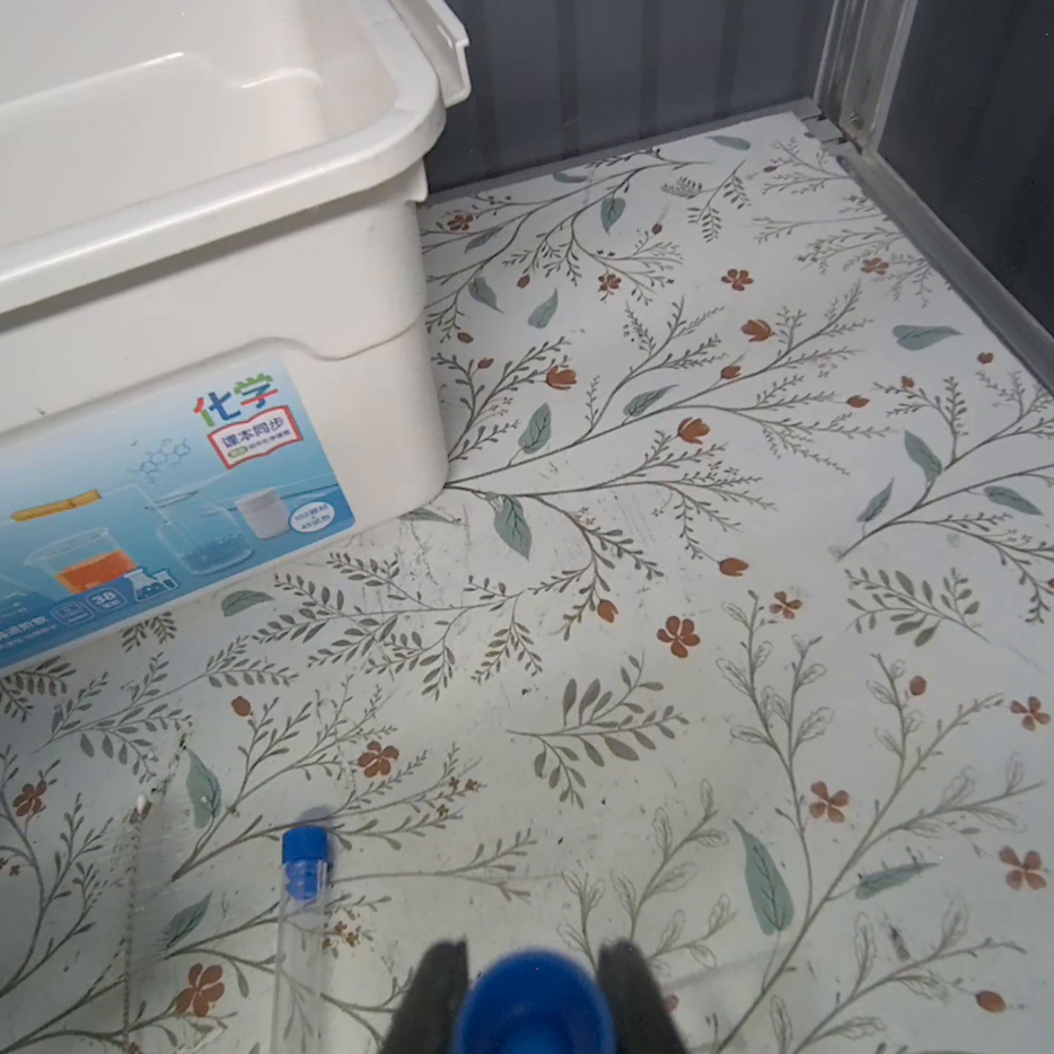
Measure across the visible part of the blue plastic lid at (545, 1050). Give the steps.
True size ~ 1.5 cm
Edges: (454, 1050), (615, 1050)
Size in the image = 615 - 454 = 161 px
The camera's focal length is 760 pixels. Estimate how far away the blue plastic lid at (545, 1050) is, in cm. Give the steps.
Distance = focal length * true size / size in the image = 760 * 1.5 / 161 = 7.1 cm
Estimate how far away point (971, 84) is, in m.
0.45
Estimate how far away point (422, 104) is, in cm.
21.1
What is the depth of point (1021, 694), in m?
0.28
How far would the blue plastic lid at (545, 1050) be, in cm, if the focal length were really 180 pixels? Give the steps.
Distance = focal length * true size / size in the image = 180 * 1.5 / 161 = 1.7 cm
